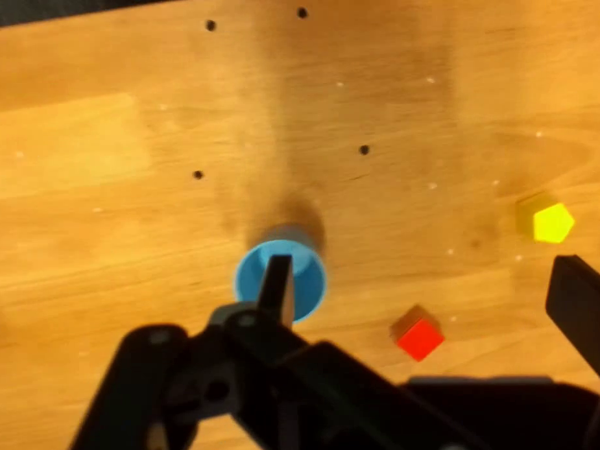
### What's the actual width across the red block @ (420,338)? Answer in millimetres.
Looks like 53 millimetres.

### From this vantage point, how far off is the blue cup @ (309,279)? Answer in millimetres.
473 millimetres or so.

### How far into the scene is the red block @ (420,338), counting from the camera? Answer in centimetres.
Close to 52.6 centimetres.

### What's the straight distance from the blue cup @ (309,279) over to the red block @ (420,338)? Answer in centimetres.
About 14.7 centimetres.

